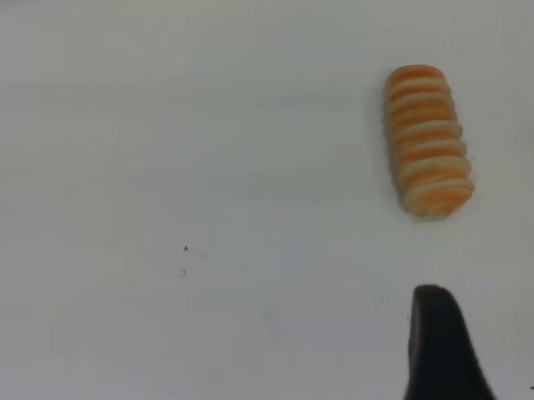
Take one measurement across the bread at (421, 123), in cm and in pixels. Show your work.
Actual size ≈ 14.6 cm
Edge pixels: (410, 66), (440, 217)
Size in the image = √((440 - 410)² + (217 - 66)²) = 154 px
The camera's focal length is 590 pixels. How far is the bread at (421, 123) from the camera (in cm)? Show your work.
Depth = focal length × actual size / size in the image = 590 × 14.6 / 154 = 55.9 cm
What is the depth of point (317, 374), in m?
0.468
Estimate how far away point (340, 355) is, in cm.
47.5
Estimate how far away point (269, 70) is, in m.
0.588
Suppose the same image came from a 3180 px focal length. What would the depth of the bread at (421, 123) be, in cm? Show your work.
Depth = focal length × actual size / size in the image = 3180 × 14.6 / 154 = 301.5 cm
